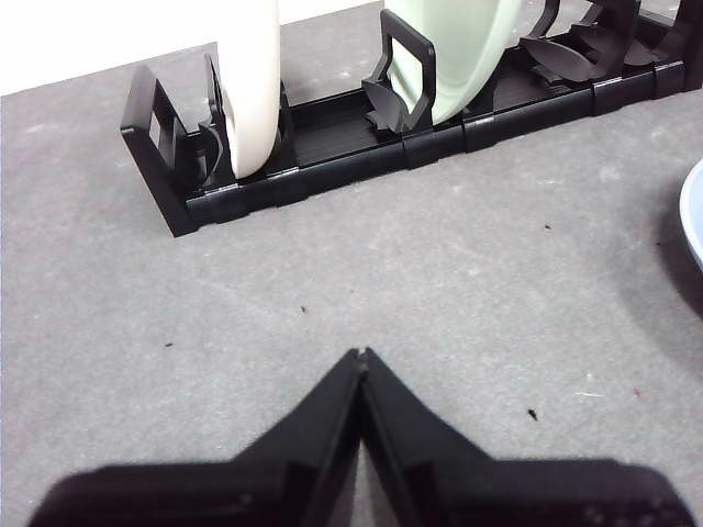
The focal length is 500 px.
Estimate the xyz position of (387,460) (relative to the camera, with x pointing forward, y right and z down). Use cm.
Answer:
(8.4, 0.5, 3.3)

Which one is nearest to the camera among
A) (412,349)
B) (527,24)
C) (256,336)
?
(412,349)

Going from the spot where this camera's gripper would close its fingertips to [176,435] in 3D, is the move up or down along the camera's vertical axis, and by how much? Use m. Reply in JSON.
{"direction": "down", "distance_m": 0.047}

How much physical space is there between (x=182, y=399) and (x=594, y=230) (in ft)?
0.768

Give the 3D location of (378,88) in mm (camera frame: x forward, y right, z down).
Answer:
(401, 15, -141)

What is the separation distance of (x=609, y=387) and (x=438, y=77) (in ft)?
0.771

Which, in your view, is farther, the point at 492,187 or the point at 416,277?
the point at 492,187

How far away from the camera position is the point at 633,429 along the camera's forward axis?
0.193m

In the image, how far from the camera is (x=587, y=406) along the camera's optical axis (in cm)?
20.3

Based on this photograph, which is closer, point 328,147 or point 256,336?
point 256,336

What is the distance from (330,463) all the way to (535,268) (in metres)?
0.210

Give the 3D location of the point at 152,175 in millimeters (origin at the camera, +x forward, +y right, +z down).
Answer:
(308, -128, -55)

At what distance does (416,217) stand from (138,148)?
17.1cm

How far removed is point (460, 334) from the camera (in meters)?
0.241

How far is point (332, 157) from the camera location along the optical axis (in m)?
0.345

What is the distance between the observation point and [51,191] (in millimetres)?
417

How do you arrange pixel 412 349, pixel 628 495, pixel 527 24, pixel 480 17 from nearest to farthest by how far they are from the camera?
pixel 628 495 < pixel 412 349 < pixel 480 17 < pixel 527 24

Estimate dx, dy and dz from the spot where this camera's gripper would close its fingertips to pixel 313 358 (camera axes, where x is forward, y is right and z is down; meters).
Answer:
(0.120, -0.024, 0.016)

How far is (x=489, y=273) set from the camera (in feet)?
0.877

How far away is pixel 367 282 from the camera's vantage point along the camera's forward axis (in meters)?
0.277

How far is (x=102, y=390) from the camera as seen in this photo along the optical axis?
249 millimetres

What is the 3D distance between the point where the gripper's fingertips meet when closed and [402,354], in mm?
116

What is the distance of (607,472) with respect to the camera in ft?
0.180

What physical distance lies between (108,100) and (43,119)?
0.072 meters

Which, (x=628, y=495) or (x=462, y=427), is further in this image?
(x=462, y=427)

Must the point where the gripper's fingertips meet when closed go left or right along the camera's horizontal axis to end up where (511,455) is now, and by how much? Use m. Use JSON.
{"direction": "right", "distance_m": 0.058}

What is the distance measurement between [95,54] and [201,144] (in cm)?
36.7
